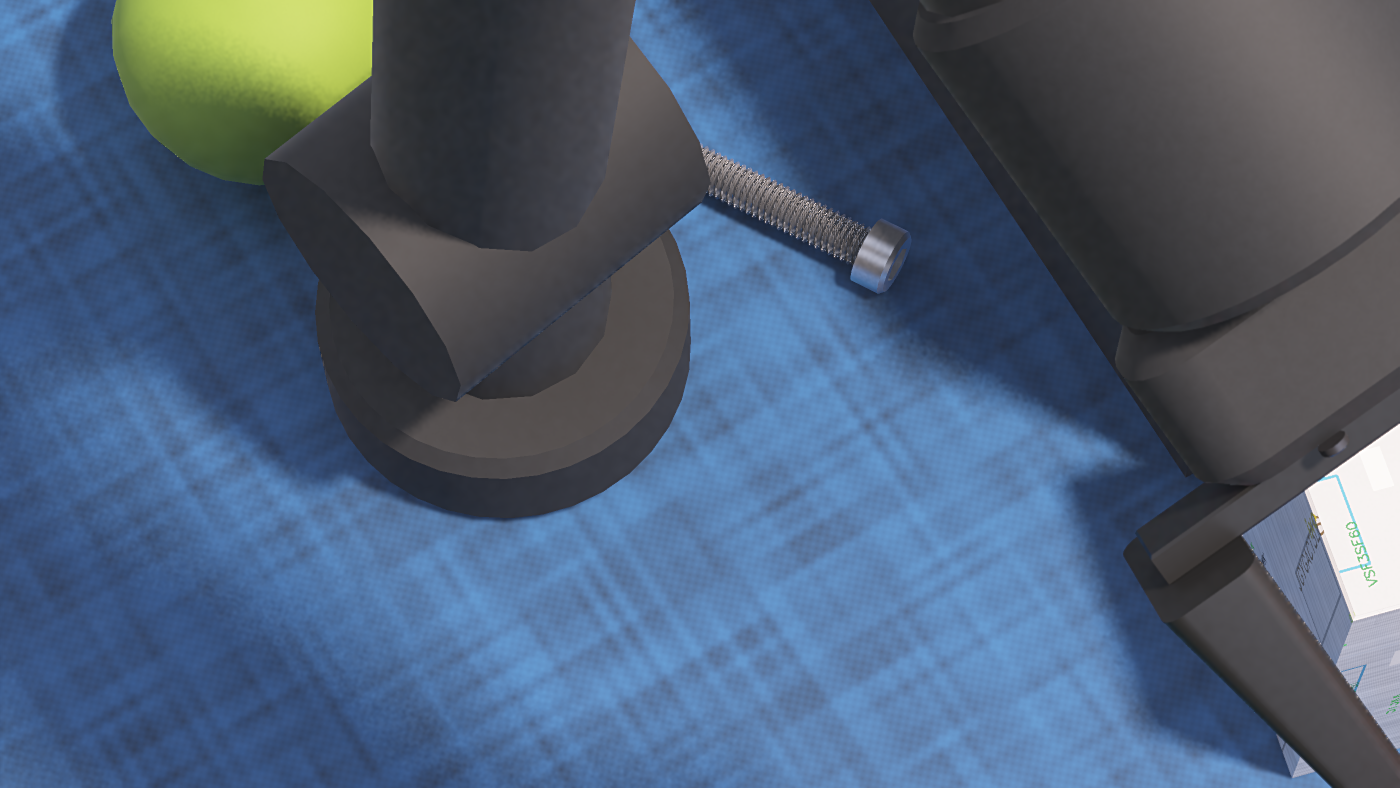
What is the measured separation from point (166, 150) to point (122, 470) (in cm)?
9.5

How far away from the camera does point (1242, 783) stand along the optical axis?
105.1 centimetres

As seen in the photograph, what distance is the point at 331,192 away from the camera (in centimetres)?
96.5

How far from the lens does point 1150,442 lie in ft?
3.58

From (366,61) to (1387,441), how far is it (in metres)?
0.29

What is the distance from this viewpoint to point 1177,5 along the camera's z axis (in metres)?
0.59

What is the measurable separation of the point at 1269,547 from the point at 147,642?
0.29 meters

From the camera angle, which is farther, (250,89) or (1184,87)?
(250,89)

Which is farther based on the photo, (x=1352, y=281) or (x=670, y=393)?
(x=670, y=393)

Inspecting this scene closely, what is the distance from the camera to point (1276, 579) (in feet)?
3.31

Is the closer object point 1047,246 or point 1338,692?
point 1338,692

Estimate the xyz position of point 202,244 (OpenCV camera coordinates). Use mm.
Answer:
(-135, -41, 1116)

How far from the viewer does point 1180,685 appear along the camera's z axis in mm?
1062

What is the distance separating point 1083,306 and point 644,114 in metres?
0.17

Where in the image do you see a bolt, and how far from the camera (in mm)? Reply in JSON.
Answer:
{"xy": [812, 222], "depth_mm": 1102}

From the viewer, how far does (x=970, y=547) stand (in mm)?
1078

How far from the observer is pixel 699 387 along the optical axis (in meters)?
1.10

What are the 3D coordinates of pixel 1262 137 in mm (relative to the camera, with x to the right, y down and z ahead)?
(81, -37, 593)
